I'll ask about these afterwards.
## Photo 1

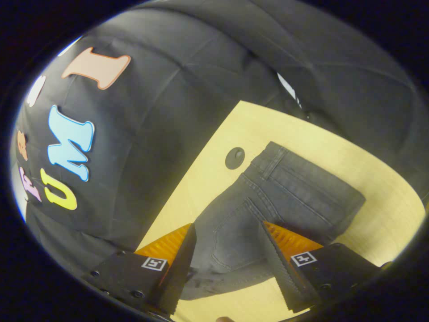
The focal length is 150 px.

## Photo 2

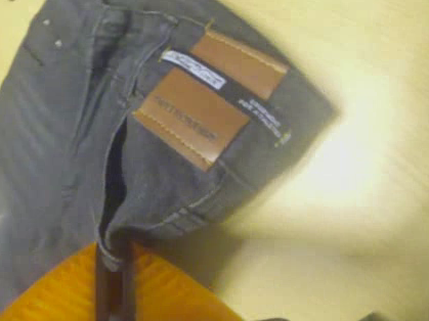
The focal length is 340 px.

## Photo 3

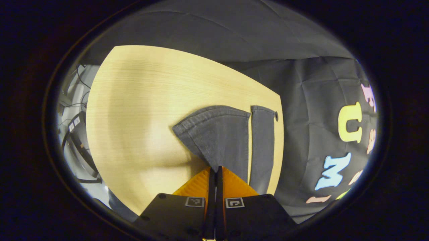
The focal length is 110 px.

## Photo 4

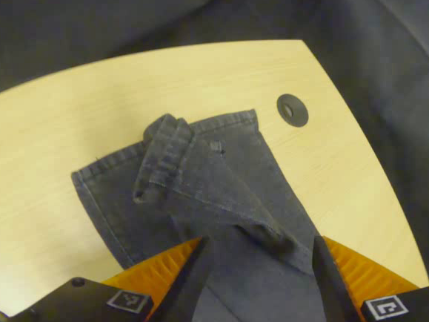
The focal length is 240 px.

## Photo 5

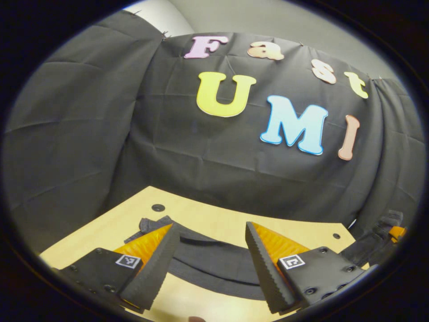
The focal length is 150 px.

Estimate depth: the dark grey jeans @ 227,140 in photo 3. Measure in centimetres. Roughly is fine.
27 cm.
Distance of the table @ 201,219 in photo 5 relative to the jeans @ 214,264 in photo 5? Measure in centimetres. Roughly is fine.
27 cm.
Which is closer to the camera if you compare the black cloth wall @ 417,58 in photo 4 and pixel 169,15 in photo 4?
The black cloth wall @ 417,58 in photo 4.
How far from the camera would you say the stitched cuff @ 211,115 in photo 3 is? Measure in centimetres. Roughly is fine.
23 cm.
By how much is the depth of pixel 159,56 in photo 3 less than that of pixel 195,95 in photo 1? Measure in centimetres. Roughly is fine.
26 cm.
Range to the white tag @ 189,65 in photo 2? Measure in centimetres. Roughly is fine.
16 cm.
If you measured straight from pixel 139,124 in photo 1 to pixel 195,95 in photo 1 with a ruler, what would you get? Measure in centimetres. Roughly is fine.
22 cm.
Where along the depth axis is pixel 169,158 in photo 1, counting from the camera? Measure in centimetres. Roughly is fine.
51 cm.
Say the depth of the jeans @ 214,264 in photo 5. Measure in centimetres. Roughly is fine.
35 cm.
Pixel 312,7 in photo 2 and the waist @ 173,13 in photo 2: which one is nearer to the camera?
Pixel 312,7 in photo 2.
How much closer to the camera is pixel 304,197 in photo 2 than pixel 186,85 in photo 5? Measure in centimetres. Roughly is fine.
74 cm.
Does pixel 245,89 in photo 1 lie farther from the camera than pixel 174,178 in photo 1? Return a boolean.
False
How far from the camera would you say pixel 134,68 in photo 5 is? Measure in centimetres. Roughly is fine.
88 cm.
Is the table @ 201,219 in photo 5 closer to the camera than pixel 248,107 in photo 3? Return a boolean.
False
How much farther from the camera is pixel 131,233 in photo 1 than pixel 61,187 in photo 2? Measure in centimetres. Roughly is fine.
45 cm.
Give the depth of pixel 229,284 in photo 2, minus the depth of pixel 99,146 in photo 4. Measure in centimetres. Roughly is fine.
-7 cm.
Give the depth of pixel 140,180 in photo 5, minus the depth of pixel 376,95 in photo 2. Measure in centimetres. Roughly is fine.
103 cm.
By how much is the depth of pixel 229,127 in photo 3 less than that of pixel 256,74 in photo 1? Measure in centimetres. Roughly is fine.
13 cm.
